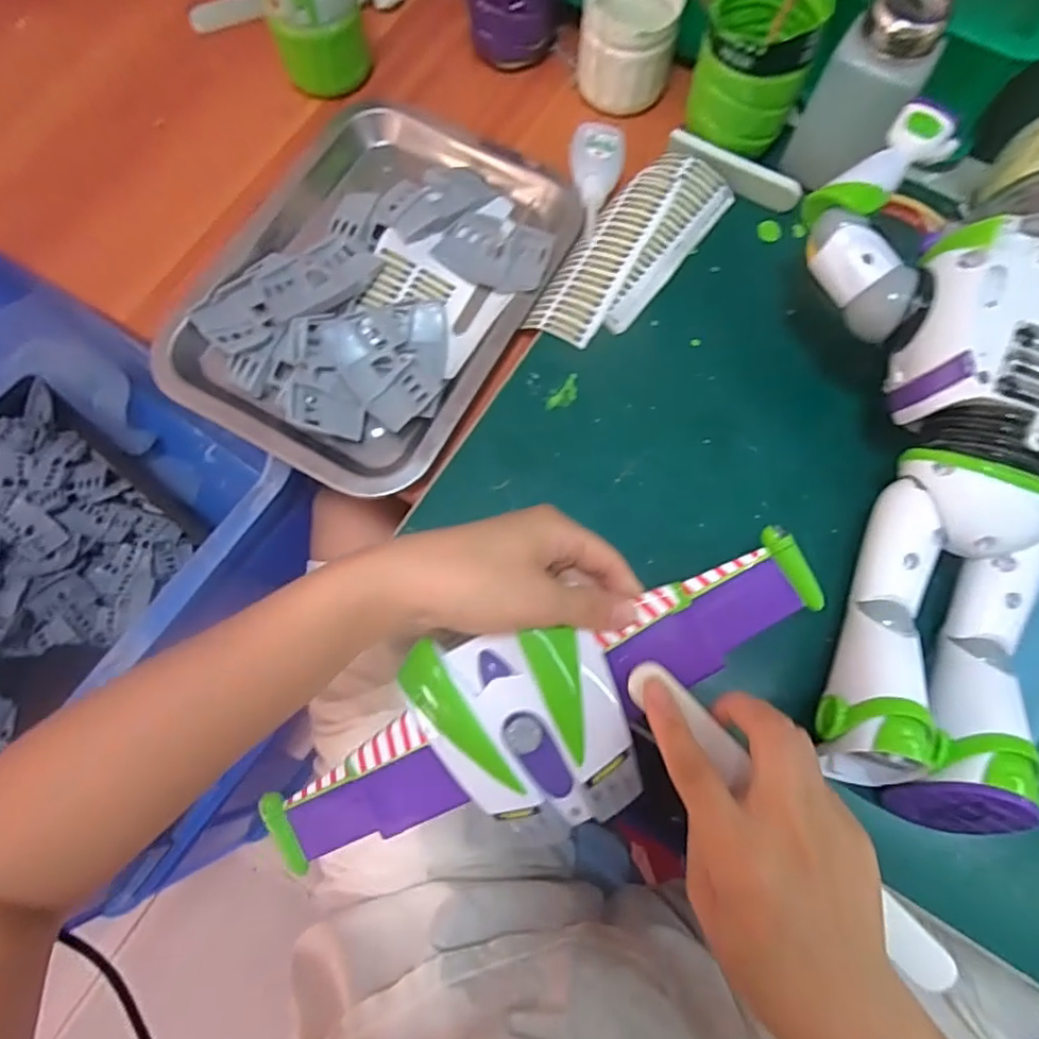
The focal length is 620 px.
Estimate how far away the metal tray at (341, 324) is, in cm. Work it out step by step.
Endpoints: (468, 134), (264, 450)
Real size ≈ 23.6 cm
Size in the image = √((468 - 264)² + (450 - 134)²) = 376 px
Depth = focal length × real size / size in the image = 620 × 23.6 / 376 = 38.9 cm
